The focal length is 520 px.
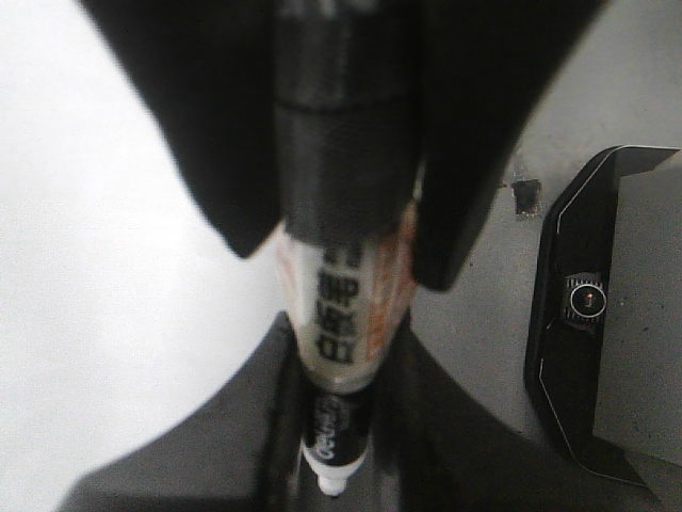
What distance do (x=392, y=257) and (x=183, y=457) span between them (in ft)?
0.122

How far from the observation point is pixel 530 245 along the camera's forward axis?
943 mm

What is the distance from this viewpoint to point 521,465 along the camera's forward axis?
2.67 inches

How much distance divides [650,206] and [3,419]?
0.730m

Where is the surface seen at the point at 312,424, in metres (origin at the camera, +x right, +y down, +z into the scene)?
(-0.006, 0.037, 0.102)

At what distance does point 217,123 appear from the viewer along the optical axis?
0.195ft

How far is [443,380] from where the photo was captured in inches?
3.56

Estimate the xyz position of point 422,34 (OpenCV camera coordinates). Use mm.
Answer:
(7, -16, 43)

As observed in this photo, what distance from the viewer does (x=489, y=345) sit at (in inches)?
37.20

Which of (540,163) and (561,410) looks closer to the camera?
(561,410)

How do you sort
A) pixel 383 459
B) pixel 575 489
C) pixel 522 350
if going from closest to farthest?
pixel 575 489 → pixel 383 459 → pixel 522 350

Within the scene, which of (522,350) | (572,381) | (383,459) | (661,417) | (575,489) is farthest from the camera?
(522,350)

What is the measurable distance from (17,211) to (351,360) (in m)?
0.257

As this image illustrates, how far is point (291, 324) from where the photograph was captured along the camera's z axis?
4.09 inches

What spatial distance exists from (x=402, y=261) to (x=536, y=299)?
0.895 meters

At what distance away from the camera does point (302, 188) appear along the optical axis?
0.068 m

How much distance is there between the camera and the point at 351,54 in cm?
5.5

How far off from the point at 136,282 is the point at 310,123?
27.1 centimetres

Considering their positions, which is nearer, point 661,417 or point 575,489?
point 575,489

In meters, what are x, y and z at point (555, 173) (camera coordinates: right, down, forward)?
(0.396, -0.109, 0.974)

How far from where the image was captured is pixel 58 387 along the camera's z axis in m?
0.295

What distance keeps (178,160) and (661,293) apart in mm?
698

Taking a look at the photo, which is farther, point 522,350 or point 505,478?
point 522,350
